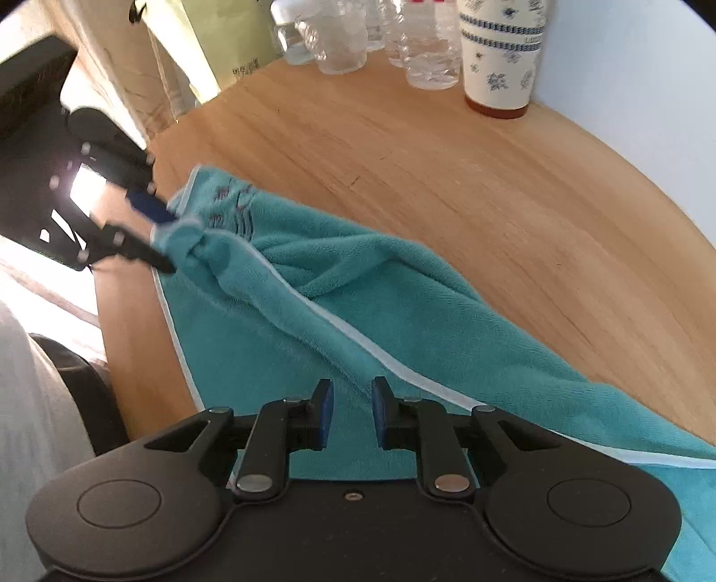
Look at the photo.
- Would you say point (362,100) or point (364,252) is farther from the camera?
A) point (364,252)
B) point (362,100)
- B) point (362,100)
- Kindly provide the distance between point (272,49) and point (445,361).
A) 1180 mm
B) 2283 mm
C) 316 mm
D) 610 mm
- D) 610 mm
- I'm trying to figure out how much farther back point (272,49) is than point (445,361). Any idea?
A) 558 mm
B) 264 mm
- B) 264 mm
- how far away is point (362,100) from point (421,331)
A) 476 mm
B) 179 mm
C) 292 mm
D) 110 mm
- C) 292 mm
- How far off is point (556,322) from whoever took this picture?
A) 210 mm
B) 129 mm
- A) 210 mm
- I'd like the distance from the camera to point (410,103).
A) 321 mm
B) 672 mm
C) 464 mm
- A) 321 mm
- From where this photo was taken, how far away is point (421,331)?
A) 203 mm
B) 345 mm
- A) 203 mm
